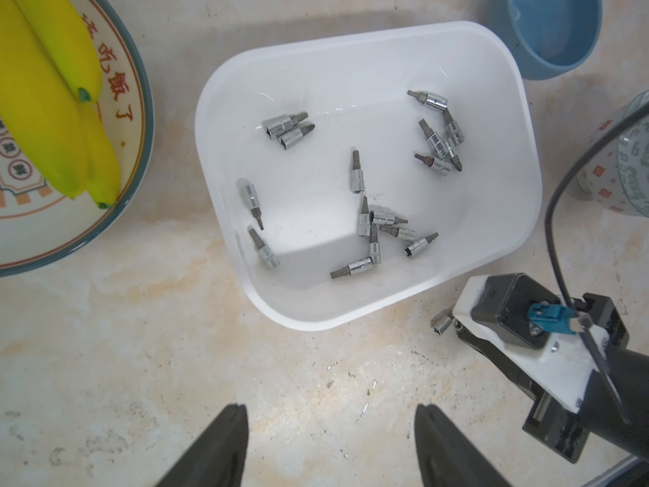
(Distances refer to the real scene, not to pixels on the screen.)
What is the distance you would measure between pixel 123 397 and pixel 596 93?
558mm

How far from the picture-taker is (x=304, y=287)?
227 mm

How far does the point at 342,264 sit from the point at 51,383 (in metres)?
0.226

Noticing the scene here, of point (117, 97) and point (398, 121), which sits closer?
point (117, 97)

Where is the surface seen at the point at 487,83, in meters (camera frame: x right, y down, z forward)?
(0.130, -0.119, 0.223)

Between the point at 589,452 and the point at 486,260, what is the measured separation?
0.322 meters

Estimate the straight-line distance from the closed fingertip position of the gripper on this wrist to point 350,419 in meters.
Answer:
0.178

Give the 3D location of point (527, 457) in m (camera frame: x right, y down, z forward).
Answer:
(0.226, 0.223, 0.298)

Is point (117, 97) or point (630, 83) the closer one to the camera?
point (117, 97)

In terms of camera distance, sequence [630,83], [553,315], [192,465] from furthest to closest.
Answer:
[630,83] → [553,315] → [192,465]

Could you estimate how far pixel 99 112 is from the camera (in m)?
0.190

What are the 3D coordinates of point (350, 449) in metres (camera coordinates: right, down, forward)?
(0.024, 0.175, 0.241)

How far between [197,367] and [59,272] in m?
0.114

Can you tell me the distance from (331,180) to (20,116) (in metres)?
0.185

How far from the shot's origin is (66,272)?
0.186 meters

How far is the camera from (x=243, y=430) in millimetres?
92

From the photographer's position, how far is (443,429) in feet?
0.230

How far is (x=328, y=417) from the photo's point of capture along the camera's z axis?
0.775ft

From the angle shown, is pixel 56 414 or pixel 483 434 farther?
pixel 483 434

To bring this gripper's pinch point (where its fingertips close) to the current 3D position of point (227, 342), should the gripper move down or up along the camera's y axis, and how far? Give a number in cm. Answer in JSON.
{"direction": "down", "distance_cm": 2.1}

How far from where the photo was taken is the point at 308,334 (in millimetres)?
233

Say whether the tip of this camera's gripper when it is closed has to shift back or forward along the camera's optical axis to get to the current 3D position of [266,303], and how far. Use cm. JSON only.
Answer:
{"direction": "forward", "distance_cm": 7.1}

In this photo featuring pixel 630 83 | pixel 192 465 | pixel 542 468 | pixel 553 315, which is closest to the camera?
pixel 192 465

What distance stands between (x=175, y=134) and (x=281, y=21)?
0.408 ft

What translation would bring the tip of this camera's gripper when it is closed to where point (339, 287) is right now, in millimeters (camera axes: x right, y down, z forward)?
(14, -19, 137)

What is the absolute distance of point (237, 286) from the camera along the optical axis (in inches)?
8.58

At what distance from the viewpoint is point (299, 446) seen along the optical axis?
0.229 metres
